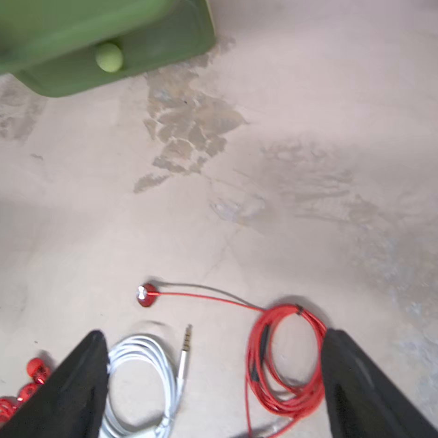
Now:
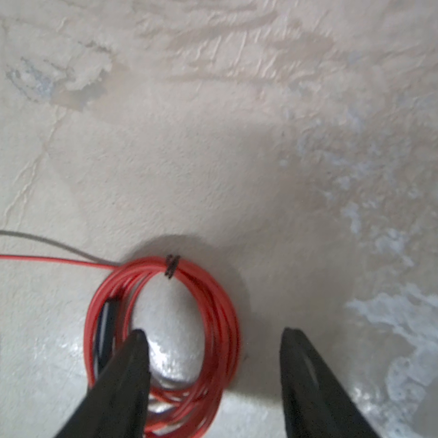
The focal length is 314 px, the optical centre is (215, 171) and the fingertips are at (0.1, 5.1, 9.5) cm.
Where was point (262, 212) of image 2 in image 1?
[344, 287]
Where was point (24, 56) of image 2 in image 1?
[220, 197]
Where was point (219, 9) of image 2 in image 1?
[320, 186]
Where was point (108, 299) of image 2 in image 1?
[262, 326]
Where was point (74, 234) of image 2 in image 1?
[240, 290]
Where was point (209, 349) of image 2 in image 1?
[319, 360]
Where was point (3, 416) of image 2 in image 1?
[190, 398]
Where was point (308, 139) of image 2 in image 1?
[367, 252]
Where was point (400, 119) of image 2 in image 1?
[413, 246]
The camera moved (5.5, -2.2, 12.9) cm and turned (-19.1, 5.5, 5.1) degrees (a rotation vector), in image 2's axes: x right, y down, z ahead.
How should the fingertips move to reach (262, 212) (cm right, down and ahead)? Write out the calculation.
Same point in image 1: (344, 287)
Lens distortion: small
Corrected for the turn = (344, 287) rotated by (19.1, -5.5, -5.1) degrees = (308, 166)
Disparity in x = 308 - 262 = 46 px
Pixels from centre = 308 - 215 = 93 px
Depth = (focal length × move right - pixels from centre × move ahead) / disparity = (314 × 5.5 - 93 × 12.9) / 46 = (1727 - 1199.7) / 46 = 527.3 / 46 = 11.5 cm
Right of the camera = (x - centre x) × depth / focal length = (262 - 215) × 11.5 / 314 = 1.7 cm
Down from the camera = (y - centre y) × depth / focal length = (212 - 171) × 11.5 / 314 = 1.5 cm
Offset = (right, down, depth) - fingertips = (1.7, 1.5, 11.5) - (0.1, 5.1, 9.5) = (1.6, -3.6, 2.0) cm
Between the fingers? no
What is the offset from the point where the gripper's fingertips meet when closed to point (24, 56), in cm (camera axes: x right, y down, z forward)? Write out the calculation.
Same point in image 1: (220, 197)
Lens distortion: small
Corrected for the turn = (220, 197) rotated by (19.1, -5.5, -5.1) degrees = (187, 91)
Disparity in x = 187 - 24 = 163 px
Pixels from centre = 187 - 215 = -28 px
Depth = (focal length × move right - pixels from centre × move ahead) / disparity = (314 × 5.5 - (-28) × 12.9) / 163 = (1727 - (-361.2)) / 163 = 2088.2 / 163 = 12.8 cm
Right of the camera ≈ -7.8 cm
Down from the camera ≈ -4.4 cm
Offset = (right, down, depth) - fingertips = (-7.8, -4.4, 12.8) - (0.1, 5.1, 9.5) = (-7.9, -9.5, 3.3) cm
Between the fingers? no
